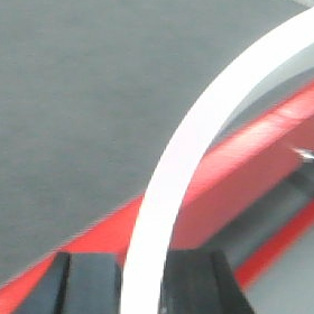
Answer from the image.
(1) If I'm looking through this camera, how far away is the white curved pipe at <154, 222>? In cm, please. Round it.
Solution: 11 centimetres
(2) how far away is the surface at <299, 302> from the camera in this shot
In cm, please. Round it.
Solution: 135 centimetres
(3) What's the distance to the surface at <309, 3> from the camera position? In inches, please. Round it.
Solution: 32 inches
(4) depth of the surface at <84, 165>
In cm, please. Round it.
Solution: 50 centimetres
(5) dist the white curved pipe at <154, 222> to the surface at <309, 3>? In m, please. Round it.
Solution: 0.77 metres
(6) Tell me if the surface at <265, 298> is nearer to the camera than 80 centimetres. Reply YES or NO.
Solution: NO
